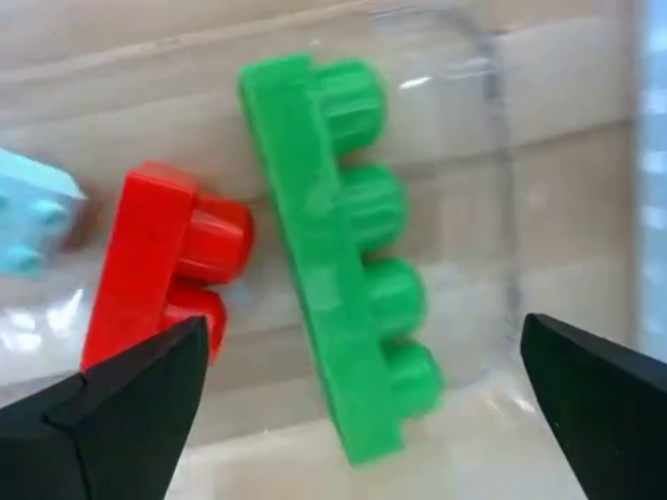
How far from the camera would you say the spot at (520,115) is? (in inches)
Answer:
6.4 in
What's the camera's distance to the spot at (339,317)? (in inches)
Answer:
5.3 in
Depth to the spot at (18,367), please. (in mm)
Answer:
166 mm
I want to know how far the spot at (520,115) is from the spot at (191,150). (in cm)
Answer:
11.7 cm
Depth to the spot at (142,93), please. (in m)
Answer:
0.147 m
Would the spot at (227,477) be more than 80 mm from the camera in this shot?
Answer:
yes
